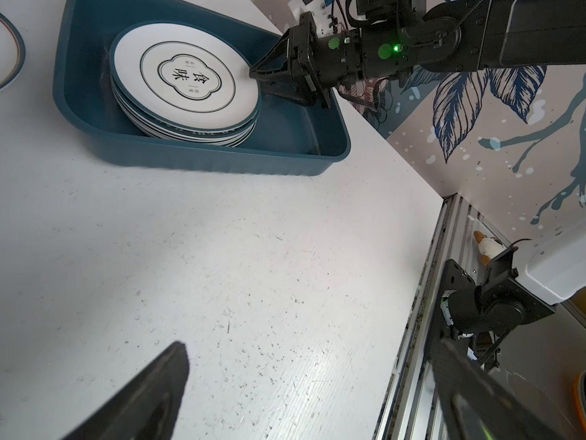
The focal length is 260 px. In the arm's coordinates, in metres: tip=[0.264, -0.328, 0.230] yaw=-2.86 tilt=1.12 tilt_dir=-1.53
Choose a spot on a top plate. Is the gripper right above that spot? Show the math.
Top plate: pixel (178, 71)
Where the gripper would land: (210, 378)
Gap right in the image ~ -0.118 m
Gap up in the image ~ 0.326 m
Image right, in the arm's axes = (cos(yaw), sin(yaw)) = (cos(-2.86), sin(-2.86)) = (-0.961, -0.278)
Image up, in the arm's axes = (-sin(yaw), cos(yaw)) = (0.278, -0.961)
Move = gap right * image right + gap up * image up = -0.118 * (-0.961, -0.278) + 0.326 * (0.278, -0.961) = (0.204, -0.280) m
Target = tip + move = (0.264, -0.328) + (0.204, -0.280) = (0.468, -0.608) m
Distance to move = sqrt(0.204**2 + (-0.280)**2) = 0.346 m
Lined up (within 0.02 m)? 0.346 >= 0.02, so no
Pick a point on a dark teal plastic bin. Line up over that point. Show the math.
Dark teal plastic bin: pixel (297, 141)
Where the gripper would land: (210, 378)
Gap right in the image ~ 0.078 m
Gap up in the image ~ 0.331 m
Image right, in the arm's axes = (cos(yaw), sin(yaw)) = (cos(-2.86), sin(-2.86)) = (-0.961, -0.278)
Image up, in the arm's axes = (-sin(yaw), cos(yaw)) = (0.278, -0.961)
Move = gap right * image right + gap up * image up = 0.078 * (-0.961, -0.278) + 0.331 * (0.278, -0.961) = (0.017, -0.340) m
Target = tip + move = (0.264, -0.328) + (0.017, -0.340) = (0.281, -0.668) m
Distance to move = sqrt(0.017**2 + (-0.340)**2) = 0.340 m
Lined up to begin with (within 0.02 m)? 0.340 >= 0.02, so no
